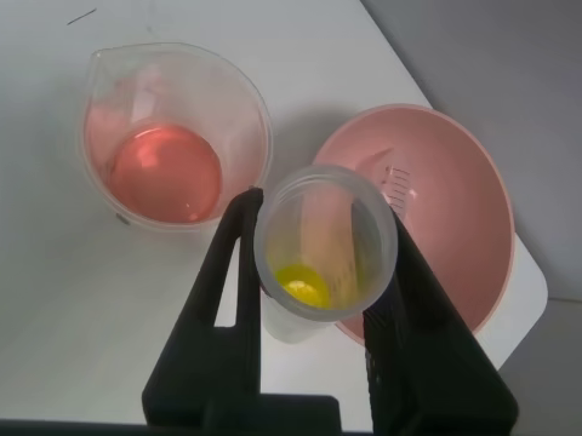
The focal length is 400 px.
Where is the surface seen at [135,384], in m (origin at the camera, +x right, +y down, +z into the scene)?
(-0.097, 0.104, 0.239)

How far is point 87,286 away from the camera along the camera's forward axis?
235mm

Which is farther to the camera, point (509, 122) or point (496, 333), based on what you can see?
point (496, 333)

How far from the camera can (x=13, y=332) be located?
0.219 meters

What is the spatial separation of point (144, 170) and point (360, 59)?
0.626 ft

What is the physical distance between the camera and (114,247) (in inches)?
9.53

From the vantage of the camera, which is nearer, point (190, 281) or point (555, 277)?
point (190, 281)

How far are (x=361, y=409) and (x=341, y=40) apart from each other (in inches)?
11.20

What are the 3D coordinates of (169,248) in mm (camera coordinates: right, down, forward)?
(-80, 20, 254)

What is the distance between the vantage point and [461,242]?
0.281 meters

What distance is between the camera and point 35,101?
234 mm

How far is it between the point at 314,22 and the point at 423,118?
4.92 inches

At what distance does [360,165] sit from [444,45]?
0.110 m

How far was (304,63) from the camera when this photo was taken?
11.86 inches

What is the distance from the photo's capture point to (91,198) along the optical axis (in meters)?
0.240

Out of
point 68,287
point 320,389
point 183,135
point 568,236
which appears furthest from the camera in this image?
point 568,236

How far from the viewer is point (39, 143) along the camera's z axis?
0.762 ft

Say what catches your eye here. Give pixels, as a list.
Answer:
- beaker [175, 139]
